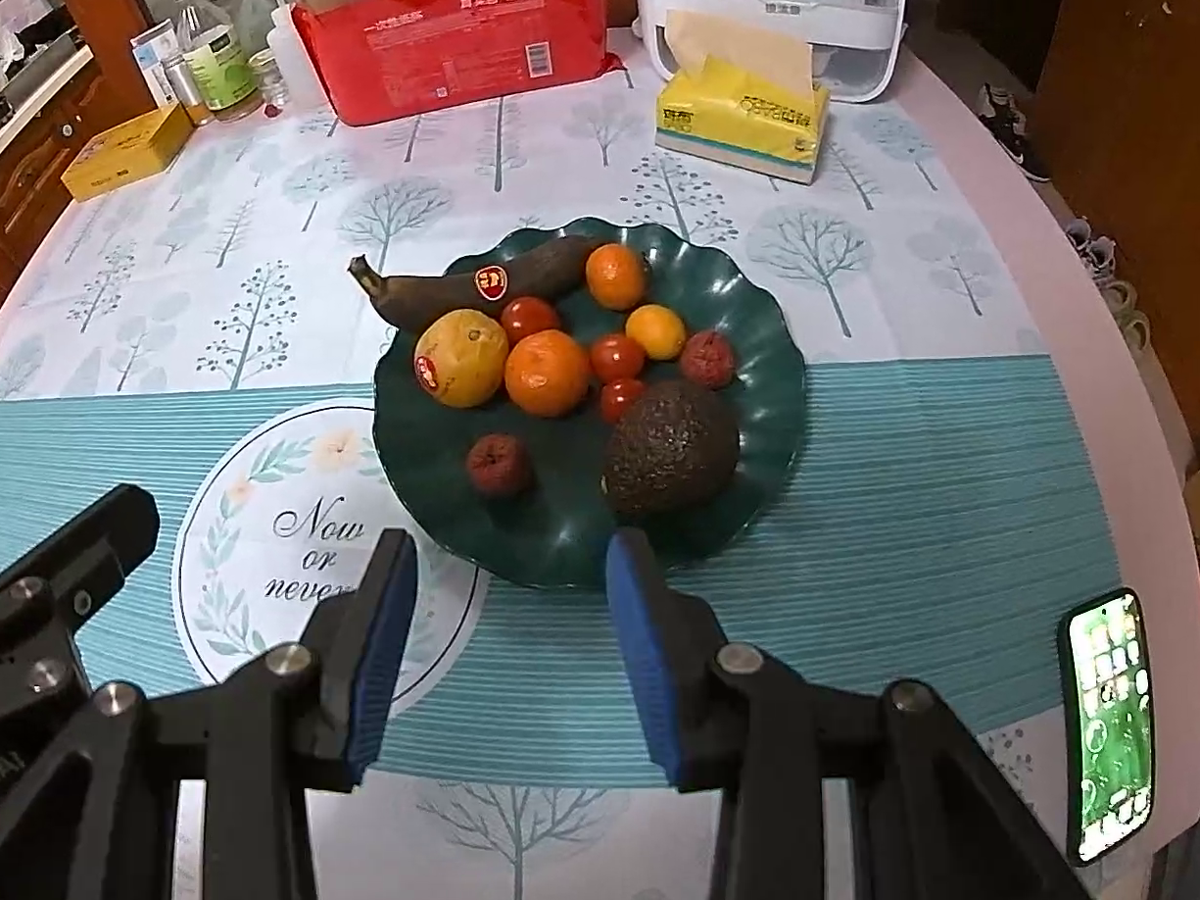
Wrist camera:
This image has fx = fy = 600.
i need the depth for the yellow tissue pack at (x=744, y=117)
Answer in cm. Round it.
It's roughly 40 cm from the lens.
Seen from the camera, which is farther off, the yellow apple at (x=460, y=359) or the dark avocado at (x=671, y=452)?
It's the yellow apple.
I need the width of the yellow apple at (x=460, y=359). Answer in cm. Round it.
The yellow apple at (x=460, y=359): about 5 cm.
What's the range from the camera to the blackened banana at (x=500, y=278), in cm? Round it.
That's 35 cm.
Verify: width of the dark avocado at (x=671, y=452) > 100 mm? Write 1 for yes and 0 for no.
0
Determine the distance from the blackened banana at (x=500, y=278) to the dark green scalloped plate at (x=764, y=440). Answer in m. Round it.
Best guess: 0.18 m.
